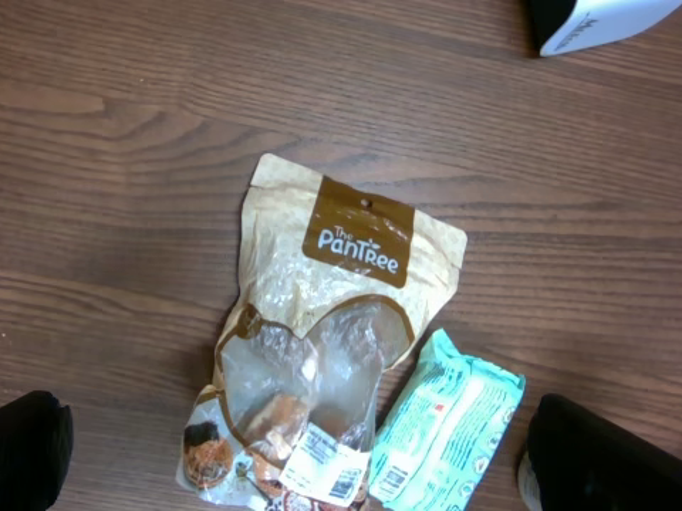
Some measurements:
left or right of the jaws: the teal packet
Tell me briefly.
The lateral correction needed for the teal packet is to the right.
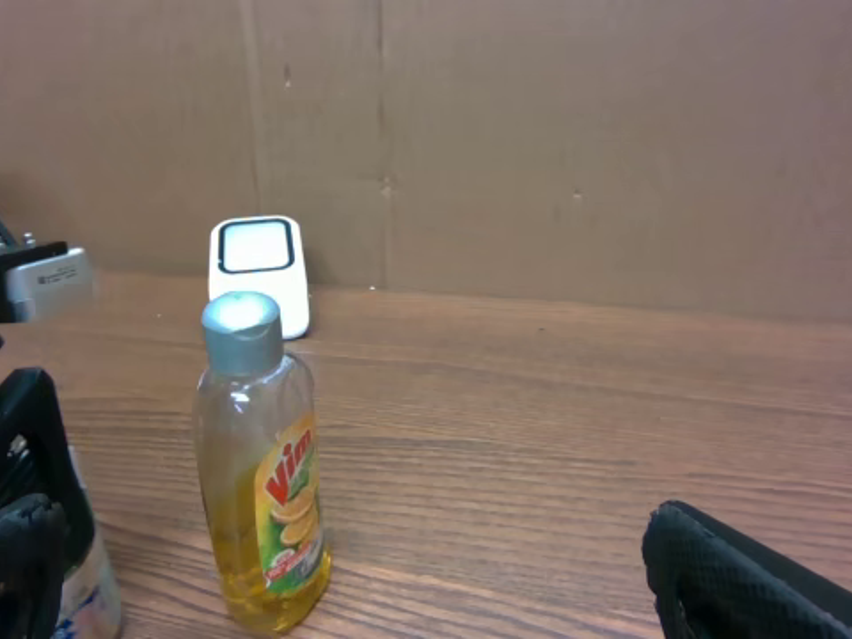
left or right of the jaws: the bottle
Tell me briefly.
The lateral correction needed for the bottle is to the left.
